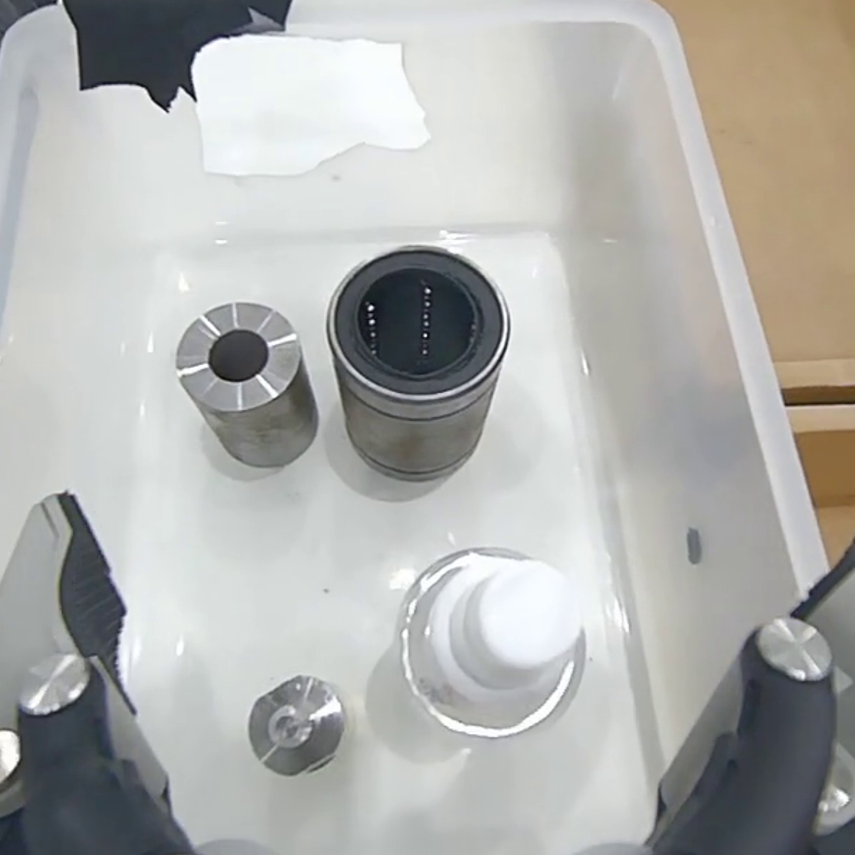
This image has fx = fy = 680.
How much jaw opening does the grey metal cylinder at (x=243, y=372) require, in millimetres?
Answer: 34 millimetres
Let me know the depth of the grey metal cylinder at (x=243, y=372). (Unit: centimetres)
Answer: 21.6 centimetres
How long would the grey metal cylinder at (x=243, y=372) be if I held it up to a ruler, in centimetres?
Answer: 5.6 centimetres
